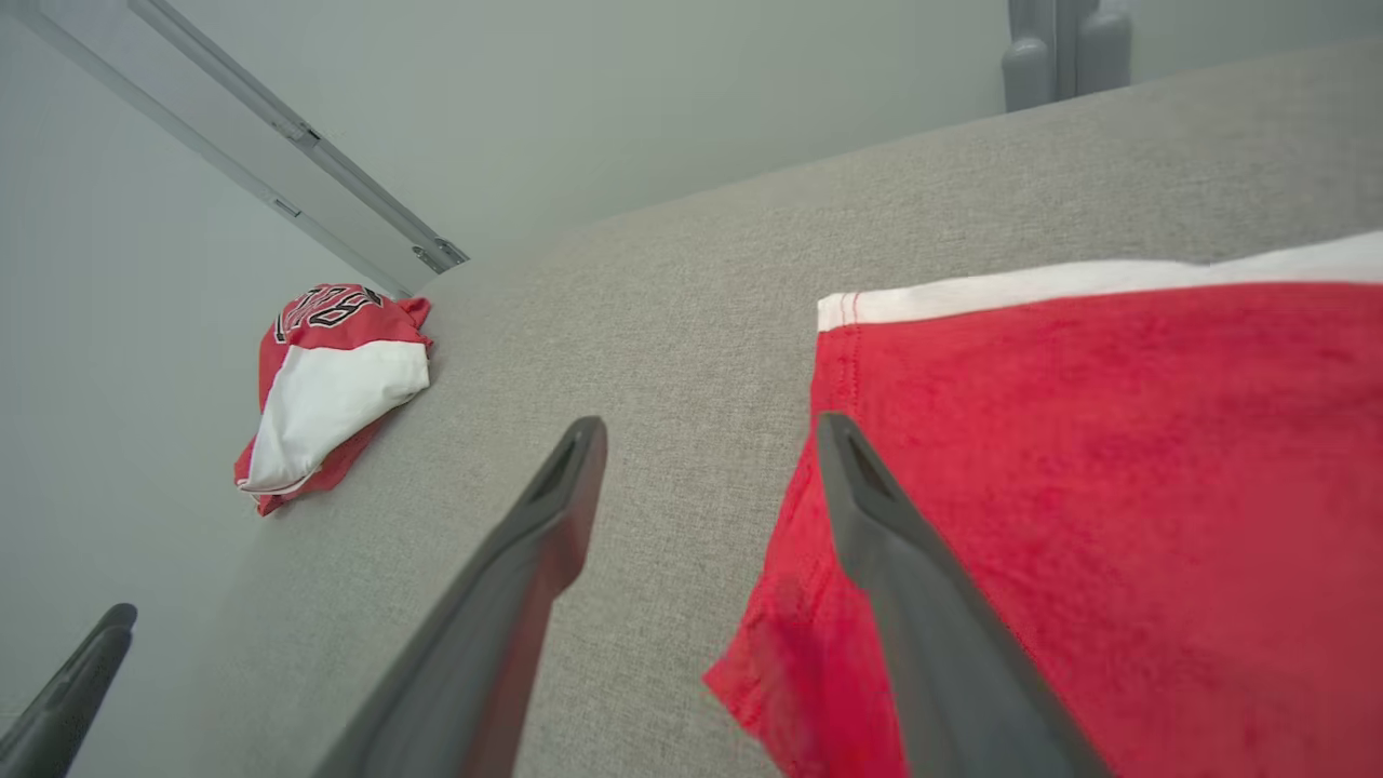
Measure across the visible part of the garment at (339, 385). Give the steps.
Physical size ~ 18.4 cm
Endpoints: (318, 490), (360, 285)
Size in the image = sqrt((360 - 318)**2 + (490 - 285)**2) = 209 px
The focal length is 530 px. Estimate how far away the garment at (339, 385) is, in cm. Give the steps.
Depth = focal length * physical size / size in the image = 530 * 18.4 / 209 = 46.7 cm
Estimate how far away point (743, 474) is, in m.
0.225
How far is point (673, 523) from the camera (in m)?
0.231
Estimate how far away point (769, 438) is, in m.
0.228
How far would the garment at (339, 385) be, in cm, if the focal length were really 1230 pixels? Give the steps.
Depth = focal length * physical size / size in the image = 1230 * 18.4 / 209 = 108.3 cm
